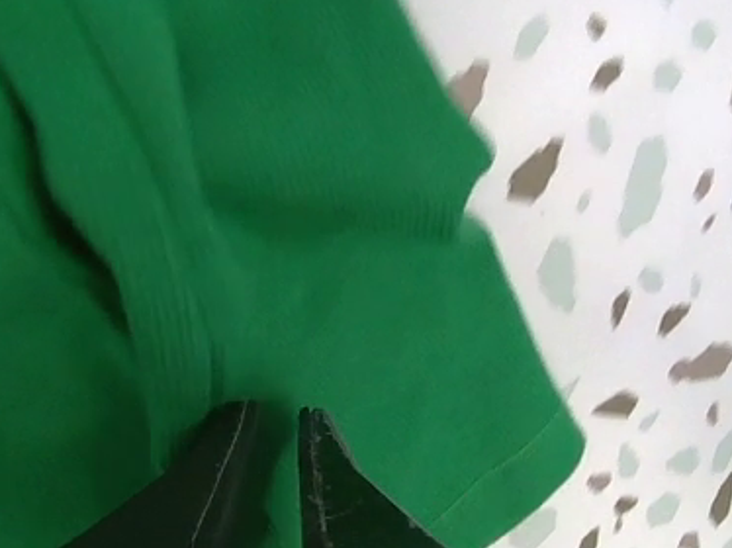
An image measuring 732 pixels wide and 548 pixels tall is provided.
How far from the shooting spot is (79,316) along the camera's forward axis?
128 mm

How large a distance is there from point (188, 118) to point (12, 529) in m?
0.079

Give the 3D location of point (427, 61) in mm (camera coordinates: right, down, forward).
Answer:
(12, -42, 153)

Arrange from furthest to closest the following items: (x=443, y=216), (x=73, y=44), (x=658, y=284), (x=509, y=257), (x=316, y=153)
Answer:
(x=658, y=284)
(x=509, y=257)
(x=443, y=216)
(x=316, y=153)
(x=73, y=44)

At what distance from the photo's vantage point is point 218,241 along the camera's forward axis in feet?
0.444

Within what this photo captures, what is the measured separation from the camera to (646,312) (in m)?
0.225

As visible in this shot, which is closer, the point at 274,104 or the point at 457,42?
the point at 274,104

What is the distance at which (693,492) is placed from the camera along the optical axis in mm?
262

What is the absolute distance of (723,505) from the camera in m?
0.274

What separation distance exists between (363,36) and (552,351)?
10.5 centimetres

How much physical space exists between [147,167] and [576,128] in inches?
4.38

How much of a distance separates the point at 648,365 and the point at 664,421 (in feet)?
0.079

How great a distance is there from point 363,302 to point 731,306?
0.148m

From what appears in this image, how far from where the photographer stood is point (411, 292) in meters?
0.163

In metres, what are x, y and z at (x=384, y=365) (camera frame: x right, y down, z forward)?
(0.004, 0.019, 0.162)

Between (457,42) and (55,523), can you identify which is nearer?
(55,523)

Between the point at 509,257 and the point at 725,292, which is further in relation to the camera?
the point at 725,292

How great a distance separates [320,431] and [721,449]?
19.4 centimetres

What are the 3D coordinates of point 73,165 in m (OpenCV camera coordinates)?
(-0.048, -0.018, 0.122)

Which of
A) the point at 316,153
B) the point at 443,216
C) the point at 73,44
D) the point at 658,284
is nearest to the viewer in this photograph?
the point at 73,44

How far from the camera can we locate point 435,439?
7.00 inches

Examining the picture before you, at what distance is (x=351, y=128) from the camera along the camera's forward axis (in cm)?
14.3

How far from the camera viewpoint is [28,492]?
13.0 cm
